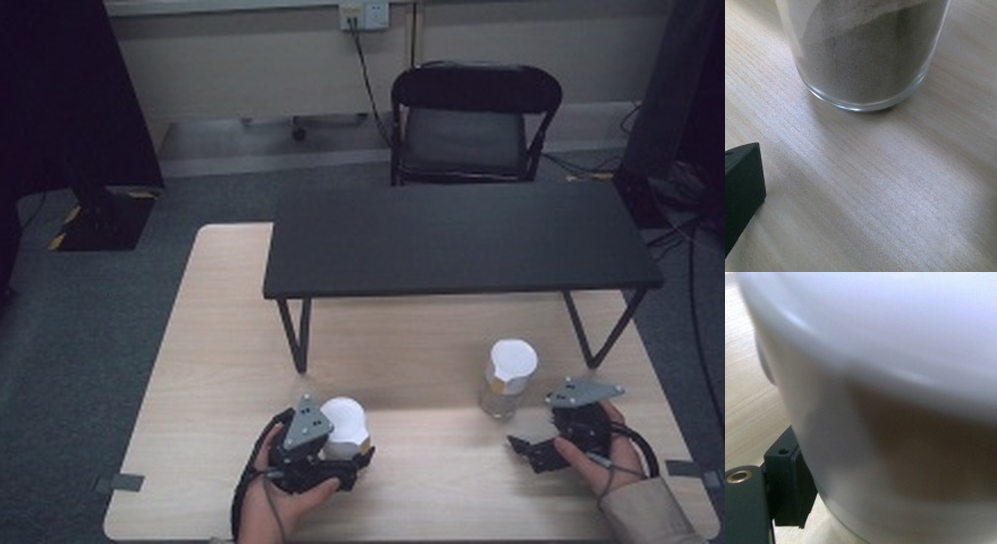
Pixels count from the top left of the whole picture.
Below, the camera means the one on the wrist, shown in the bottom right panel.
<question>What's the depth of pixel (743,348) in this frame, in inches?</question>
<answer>~8.9 inches</answer>
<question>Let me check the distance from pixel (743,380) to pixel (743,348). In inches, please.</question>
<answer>~1.5 inches</answer>
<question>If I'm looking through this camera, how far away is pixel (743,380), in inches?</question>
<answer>~8.0 inches</answer>
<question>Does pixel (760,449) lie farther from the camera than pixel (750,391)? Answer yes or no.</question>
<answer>no</answer>
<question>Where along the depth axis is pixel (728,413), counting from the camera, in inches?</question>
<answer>~7.3 inches</answer>
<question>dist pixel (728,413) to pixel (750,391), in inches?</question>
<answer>~0.9 inches</answer>
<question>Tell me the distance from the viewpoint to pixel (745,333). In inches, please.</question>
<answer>~9.3 inches</answer>
